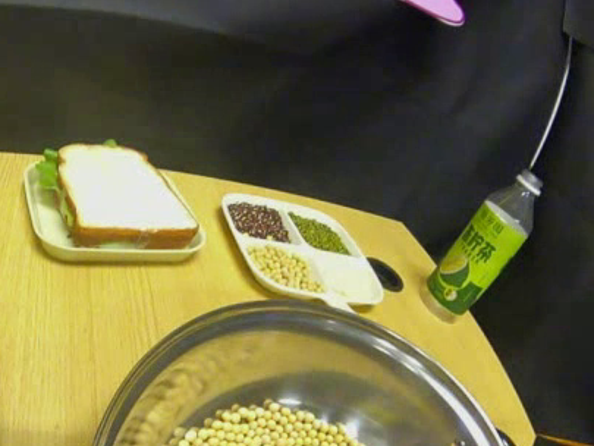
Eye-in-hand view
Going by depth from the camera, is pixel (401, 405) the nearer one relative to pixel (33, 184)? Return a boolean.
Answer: true
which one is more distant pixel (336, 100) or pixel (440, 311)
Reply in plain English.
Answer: Farther: pixel (336, 100)
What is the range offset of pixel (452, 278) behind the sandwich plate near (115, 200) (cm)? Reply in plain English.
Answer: Pixel (452, 278) sits 10.8 cm further back.
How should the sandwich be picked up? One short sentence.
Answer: Grip it gently by its sides so the soft bread isn't crushed.
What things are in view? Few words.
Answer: Sandwich on a plate, divided bean tray, drink bottle, metal bowl of beans
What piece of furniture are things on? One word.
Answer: Table
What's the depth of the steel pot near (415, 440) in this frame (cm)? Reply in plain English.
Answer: 25.1 cm.
